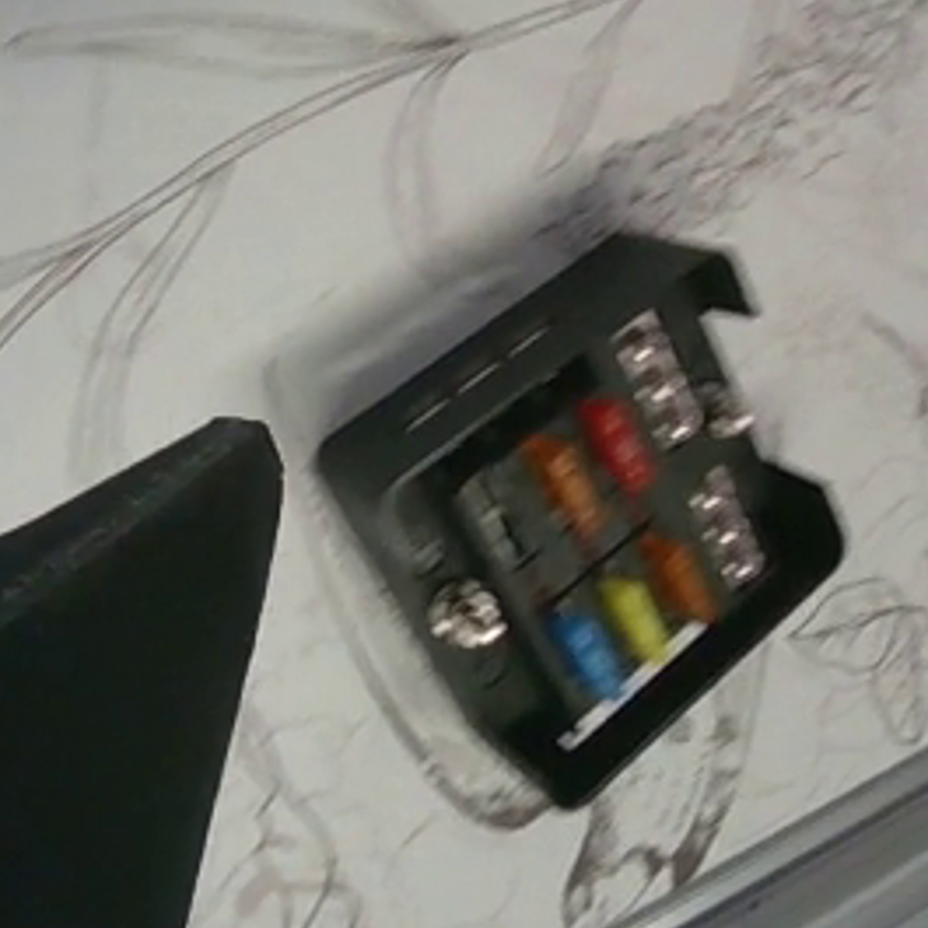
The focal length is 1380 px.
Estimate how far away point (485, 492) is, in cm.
26.2
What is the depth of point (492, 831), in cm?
30.3
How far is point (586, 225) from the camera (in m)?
0.294
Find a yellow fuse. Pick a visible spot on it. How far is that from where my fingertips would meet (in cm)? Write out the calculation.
Where the fingertips would meet: pixel (577, 450), depth ≈ 15.0 cm
Yellow fuse: pixel (639, 621), depth ≈ 27.5 cm
Ahead = object depth - fingertip depth = 27.5 - 15.0 = 12.5 cm
Right of the fingertips ≈ 0.7 cm
Down from the fingertips ≈ 4.9 cm
Total distance = √(ahead² + right² + down²) = √(12.5² + 0.7² + 4.9²) = 13.4 cm
